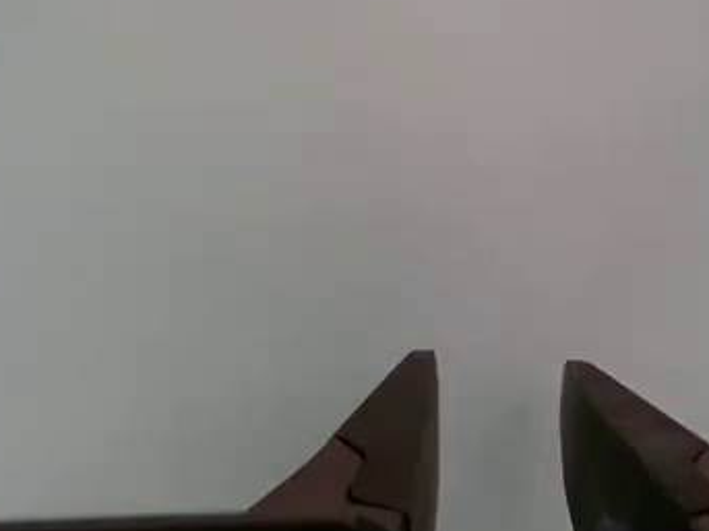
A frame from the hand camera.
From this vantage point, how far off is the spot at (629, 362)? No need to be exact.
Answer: 0.12 m.
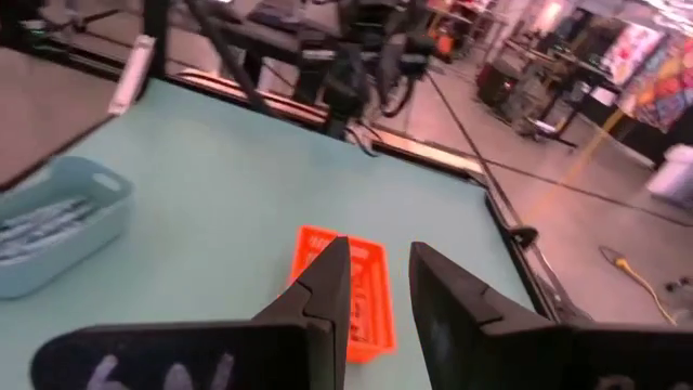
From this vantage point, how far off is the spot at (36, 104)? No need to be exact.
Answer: 0.53 m.
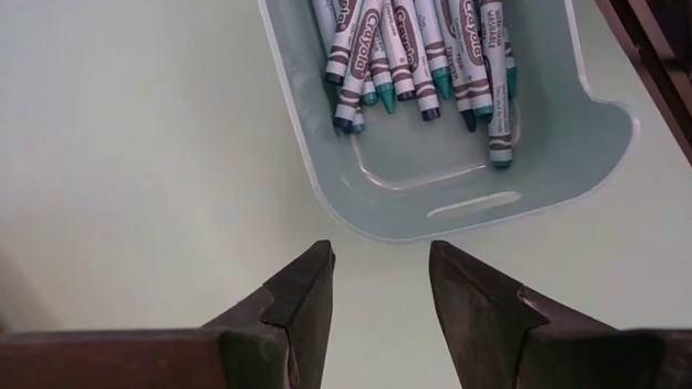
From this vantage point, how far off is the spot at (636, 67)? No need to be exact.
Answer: 0.15 m.
